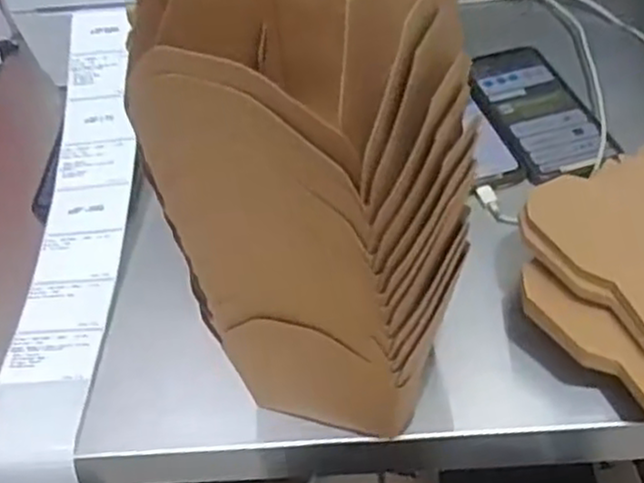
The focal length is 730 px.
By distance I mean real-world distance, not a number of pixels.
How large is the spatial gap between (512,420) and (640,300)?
129mm

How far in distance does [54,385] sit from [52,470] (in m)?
0.057

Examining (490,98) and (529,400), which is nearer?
(529,400)

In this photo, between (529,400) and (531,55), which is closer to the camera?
(529,400)

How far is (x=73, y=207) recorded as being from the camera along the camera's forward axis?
0.575 meters

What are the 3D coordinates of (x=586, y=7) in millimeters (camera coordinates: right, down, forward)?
(266, -234, 742)

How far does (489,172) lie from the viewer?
0.587 m

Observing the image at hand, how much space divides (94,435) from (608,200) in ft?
1.268

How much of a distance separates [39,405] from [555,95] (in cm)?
47.2

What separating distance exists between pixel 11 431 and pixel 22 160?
29.4 cm

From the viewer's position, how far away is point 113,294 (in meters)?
0.524

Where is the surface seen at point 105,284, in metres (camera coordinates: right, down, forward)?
(-0.155, 0.032, 0.532)

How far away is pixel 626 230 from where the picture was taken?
0.506 meters

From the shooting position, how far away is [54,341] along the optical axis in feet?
1.644

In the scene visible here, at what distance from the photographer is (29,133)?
2.219 ft

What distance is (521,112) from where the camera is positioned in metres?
0.621

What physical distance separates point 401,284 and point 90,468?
10.40 inches

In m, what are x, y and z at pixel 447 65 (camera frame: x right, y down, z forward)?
(0.046, -0.063, 0.268)

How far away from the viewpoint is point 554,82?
2.104 feet

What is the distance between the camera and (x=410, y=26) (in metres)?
0.248
